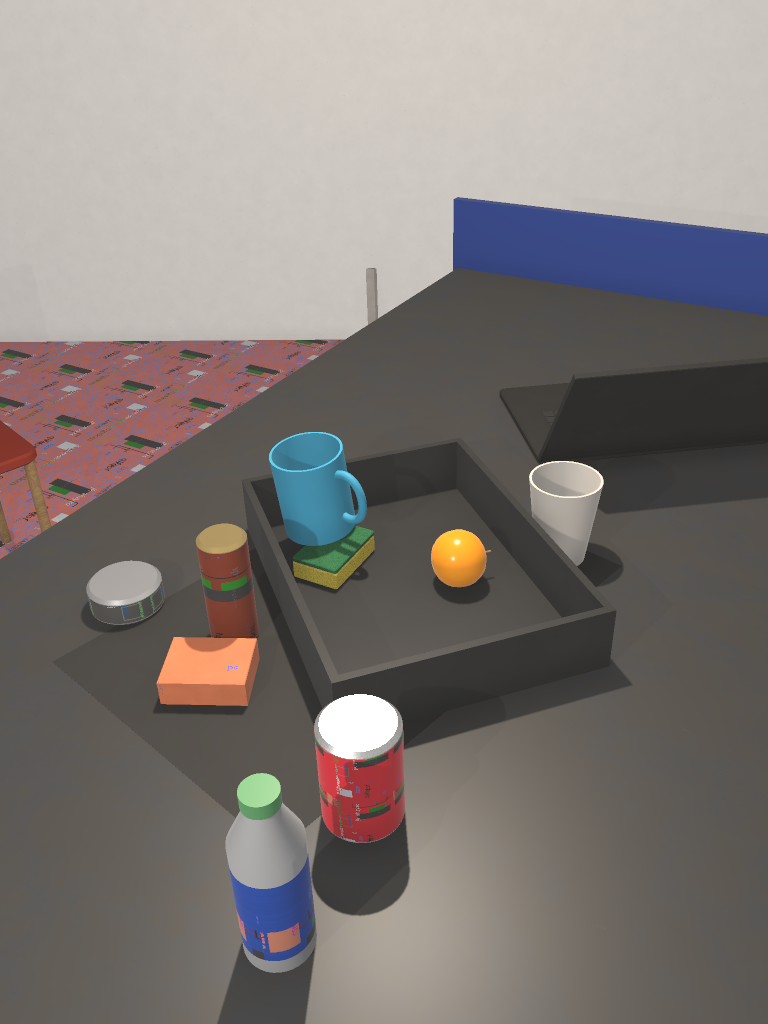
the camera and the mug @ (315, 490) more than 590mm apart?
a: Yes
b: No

a

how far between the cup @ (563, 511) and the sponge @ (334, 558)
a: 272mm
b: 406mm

a

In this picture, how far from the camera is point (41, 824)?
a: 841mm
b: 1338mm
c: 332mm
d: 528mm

a

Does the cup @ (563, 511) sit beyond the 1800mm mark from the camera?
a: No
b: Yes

a

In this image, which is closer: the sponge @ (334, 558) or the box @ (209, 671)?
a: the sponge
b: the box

b

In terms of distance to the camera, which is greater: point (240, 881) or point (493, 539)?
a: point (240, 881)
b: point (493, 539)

b

